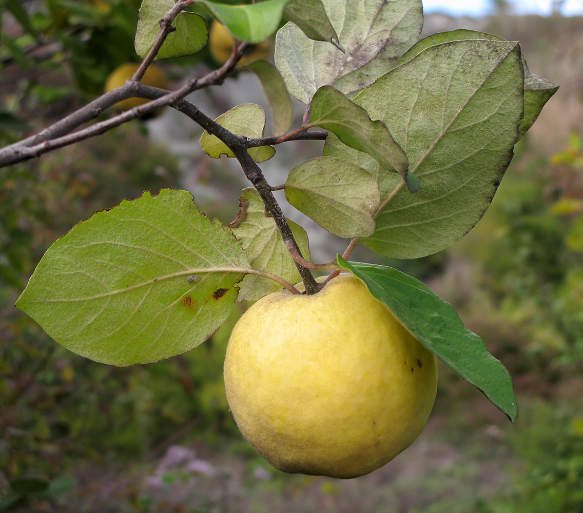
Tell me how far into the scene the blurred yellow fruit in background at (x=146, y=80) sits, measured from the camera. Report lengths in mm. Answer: 754 millimeters
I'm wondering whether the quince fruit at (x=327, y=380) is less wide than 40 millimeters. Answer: no
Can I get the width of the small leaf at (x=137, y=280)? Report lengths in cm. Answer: 6.1 centimeters
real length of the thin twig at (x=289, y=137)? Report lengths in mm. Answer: 31 millimeters
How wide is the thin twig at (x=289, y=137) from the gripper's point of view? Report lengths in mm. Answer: 3 millimeters
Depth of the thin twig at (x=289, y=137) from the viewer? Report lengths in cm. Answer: 29.0 centimeters
